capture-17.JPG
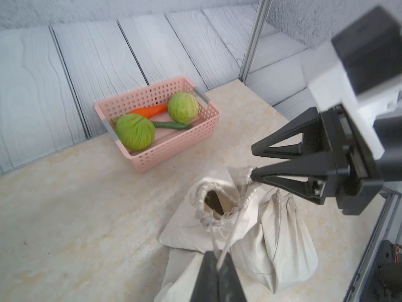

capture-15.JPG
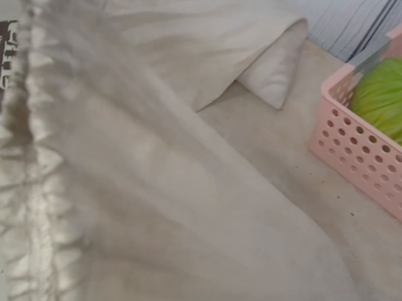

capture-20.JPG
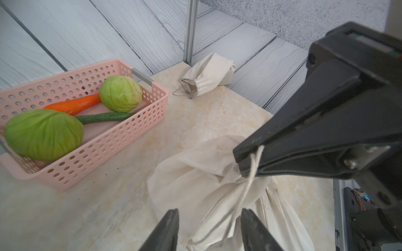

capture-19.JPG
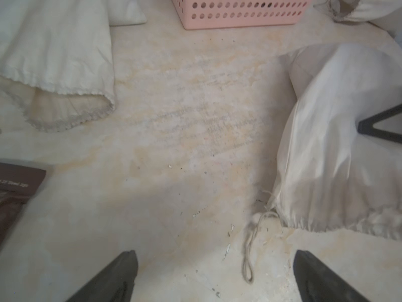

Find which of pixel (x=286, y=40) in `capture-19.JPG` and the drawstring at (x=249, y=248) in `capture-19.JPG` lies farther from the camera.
pixel (x=286, y=40) in `capture-19.JPG`
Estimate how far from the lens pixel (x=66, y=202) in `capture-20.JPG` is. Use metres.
0.250
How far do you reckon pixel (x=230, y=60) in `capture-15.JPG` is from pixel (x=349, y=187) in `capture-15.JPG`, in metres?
0.192
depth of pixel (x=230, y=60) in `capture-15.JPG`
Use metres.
0.426
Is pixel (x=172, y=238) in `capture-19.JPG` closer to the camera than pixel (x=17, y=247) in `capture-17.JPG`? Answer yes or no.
yes
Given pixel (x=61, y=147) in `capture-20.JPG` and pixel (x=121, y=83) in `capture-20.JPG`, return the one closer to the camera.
pixel (x=61, y=147) in `capture-20.JPG`
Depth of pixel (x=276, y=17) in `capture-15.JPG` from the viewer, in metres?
0.422
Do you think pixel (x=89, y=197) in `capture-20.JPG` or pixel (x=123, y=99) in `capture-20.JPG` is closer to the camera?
pixel (x=89, y=197) in `capture-20.JPG`
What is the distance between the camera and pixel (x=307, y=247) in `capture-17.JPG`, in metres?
0.307
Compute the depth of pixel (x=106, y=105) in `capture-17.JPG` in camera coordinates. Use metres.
0.480
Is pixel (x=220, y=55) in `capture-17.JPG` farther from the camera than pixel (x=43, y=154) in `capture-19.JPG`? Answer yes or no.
yes
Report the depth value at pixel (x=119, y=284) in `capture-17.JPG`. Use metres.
0.318
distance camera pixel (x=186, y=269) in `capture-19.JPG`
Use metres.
0.168
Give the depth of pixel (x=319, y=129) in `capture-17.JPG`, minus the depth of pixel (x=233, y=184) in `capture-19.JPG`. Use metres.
-0.045
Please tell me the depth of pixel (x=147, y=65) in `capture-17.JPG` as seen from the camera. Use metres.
0.508
